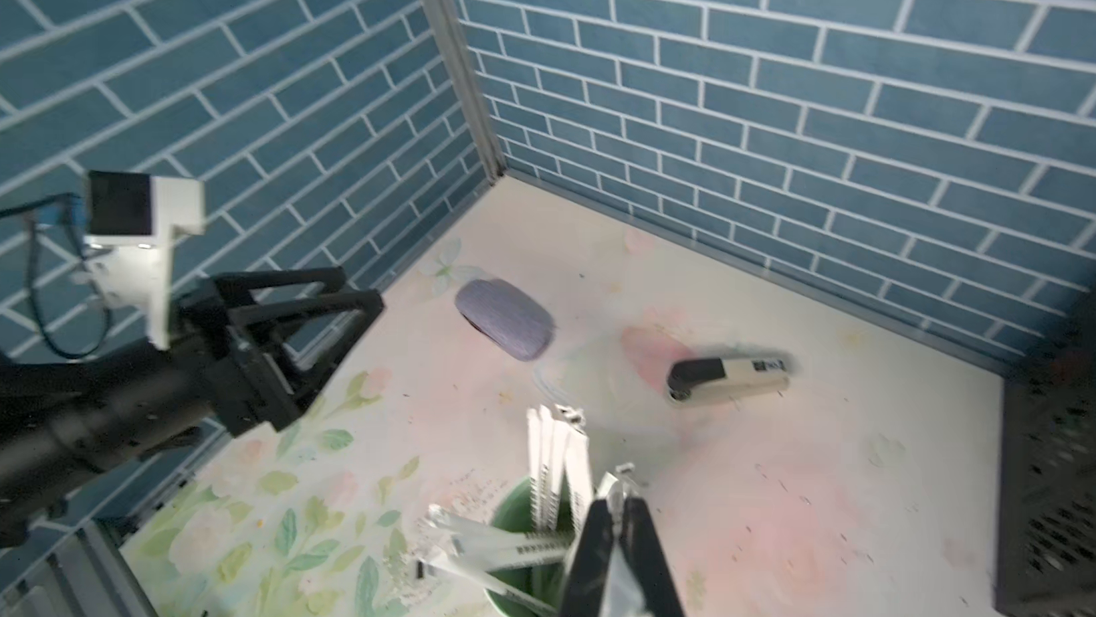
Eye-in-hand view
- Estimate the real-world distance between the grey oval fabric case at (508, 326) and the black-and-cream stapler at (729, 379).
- 301 millimetres.
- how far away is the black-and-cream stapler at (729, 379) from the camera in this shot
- 544 millimetres.
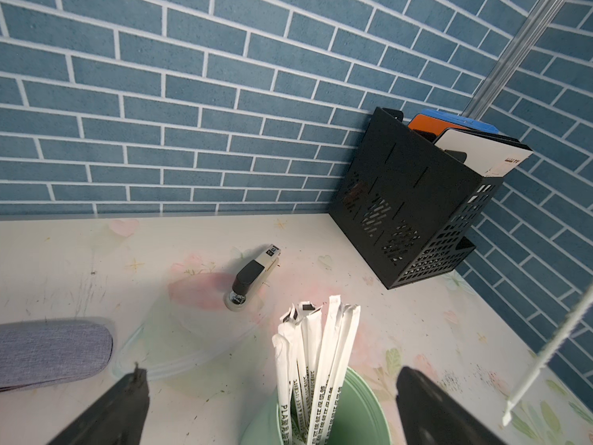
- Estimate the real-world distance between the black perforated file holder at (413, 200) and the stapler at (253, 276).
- 329 millimetres.
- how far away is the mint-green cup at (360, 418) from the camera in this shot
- 239 millimetres.
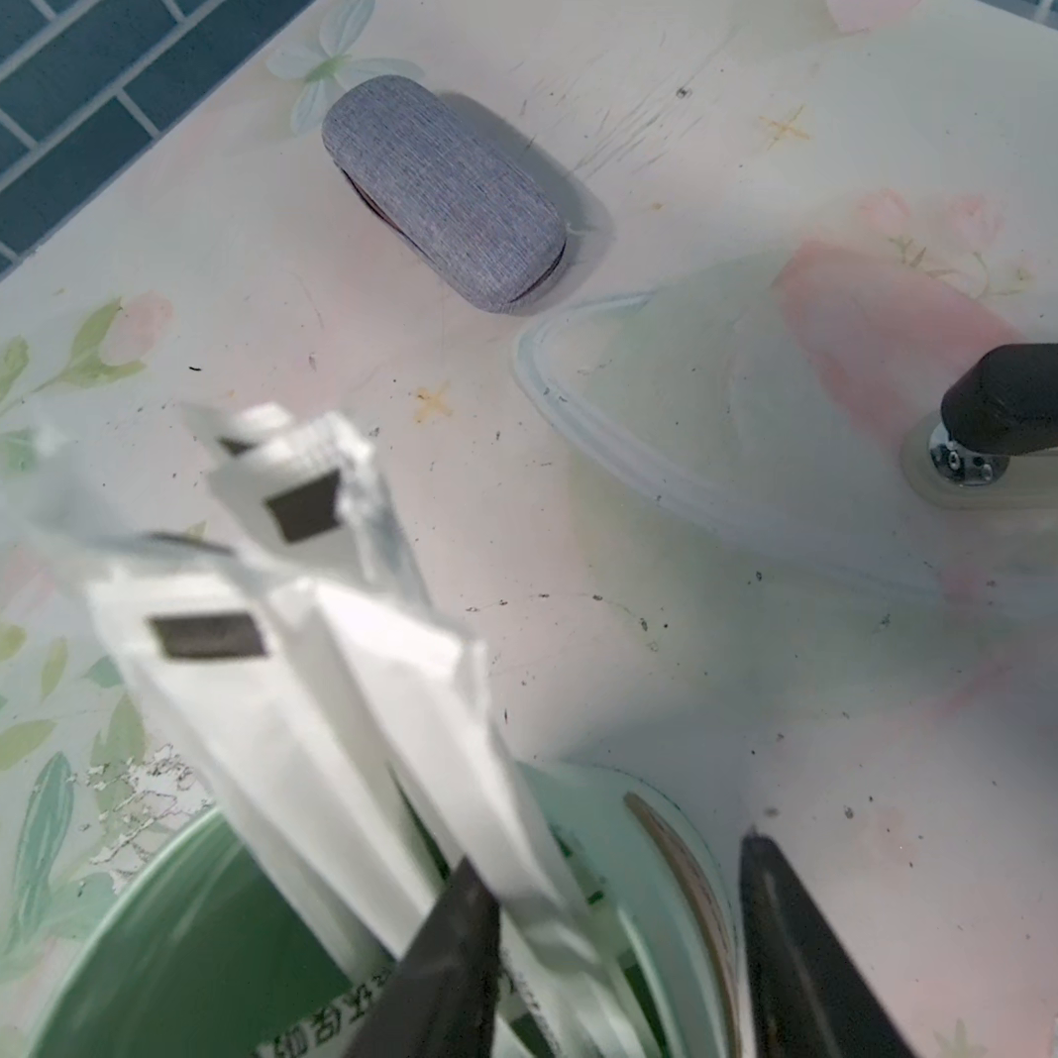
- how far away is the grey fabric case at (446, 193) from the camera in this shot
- 316 millimetres.
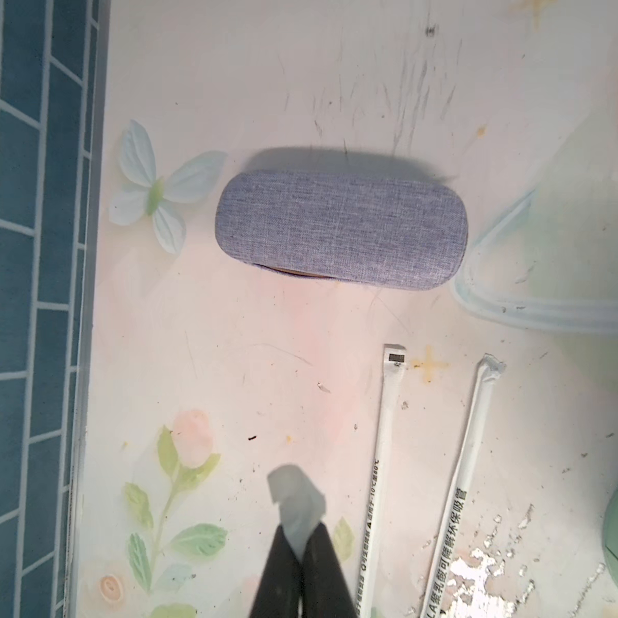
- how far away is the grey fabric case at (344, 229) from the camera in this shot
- 211 millimetres.
